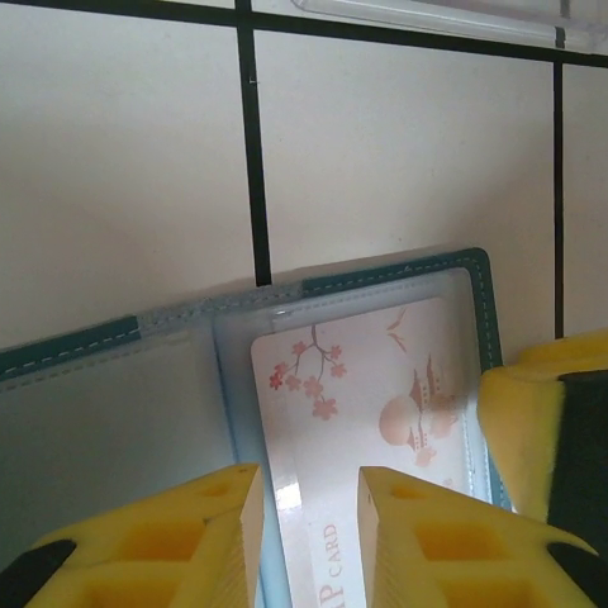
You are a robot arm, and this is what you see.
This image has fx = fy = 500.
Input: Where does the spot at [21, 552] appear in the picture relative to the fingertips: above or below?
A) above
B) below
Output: B
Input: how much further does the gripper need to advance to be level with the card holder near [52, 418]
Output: 0.014 m
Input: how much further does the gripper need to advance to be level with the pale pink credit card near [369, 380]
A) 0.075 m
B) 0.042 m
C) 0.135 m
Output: B
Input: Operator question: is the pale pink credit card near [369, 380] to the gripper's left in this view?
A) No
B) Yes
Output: A
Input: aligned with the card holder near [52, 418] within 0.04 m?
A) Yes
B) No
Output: B
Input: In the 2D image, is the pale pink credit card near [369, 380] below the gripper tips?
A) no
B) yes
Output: A
